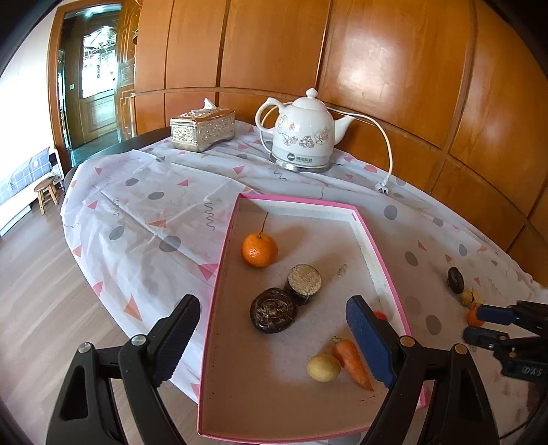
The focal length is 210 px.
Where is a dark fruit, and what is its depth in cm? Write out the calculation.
Location: (273, 311)
Edges: (257, 296), (287, 327)
Span in pixels = sqrt((287 - 257)^2 + (327 - 296)^2) = 43 px
Actual span ≈ 3.9 cm
Depth = focal length * actual span / span in pixels = 210 * 3.9 / 43 = 19.0 cm
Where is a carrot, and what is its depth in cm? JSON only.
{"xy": [345, 351], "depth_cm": 15.7}
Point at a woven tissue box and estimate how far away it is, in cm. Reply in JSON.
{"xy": [198, 128], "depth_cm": 46.7}
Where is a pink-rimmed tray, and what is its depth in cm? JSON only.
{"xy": [259, 394], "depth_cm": 14.0}
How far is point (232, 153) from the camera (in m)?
0.508
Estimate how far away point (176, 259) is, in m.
0.238
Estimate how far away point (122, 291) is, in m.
0.208
